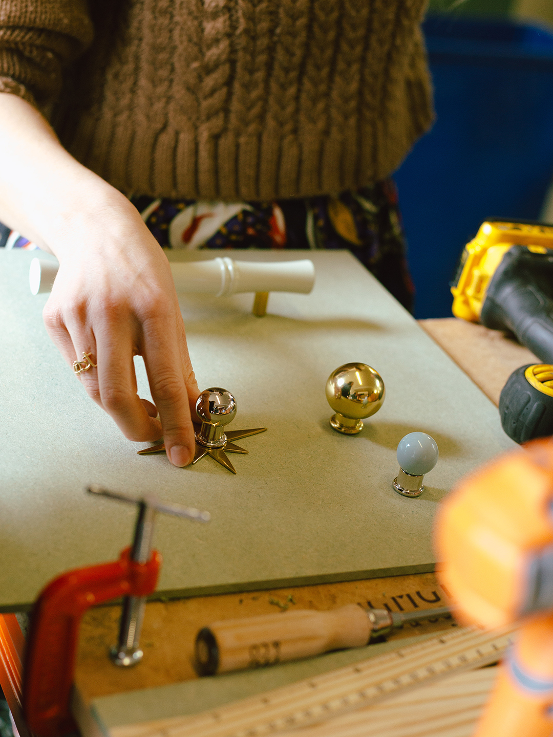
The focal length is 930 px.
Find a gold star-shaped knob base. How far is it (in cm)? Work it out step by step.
Location: (213, 451)
Edge pixels: (139, 454), (266, 429)
Apparent size = √((266 - 139)² + (454 - 429)²) = 129 px
True size ≈ 8.5 cm
Distance = focal length × true size / apparent size = 930 × 8.5 / 129 = 61.3 cm
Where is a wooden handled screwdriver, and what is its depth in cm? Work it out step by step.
Location: (293, 634)
Edge pixels: (195, 652), (447, 610)
Apparent size = √((447 - 195)² + (652 - 610)²) = 255 px
True size ≈ 13.2 cm
Distance = focal length × true size / apparent size = 930 × 13.2 / 255 = 48.1 cm
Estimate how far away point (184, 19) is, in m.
0.771
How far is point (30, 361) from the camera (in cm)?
67.7
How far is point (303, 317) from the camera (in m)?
0.815
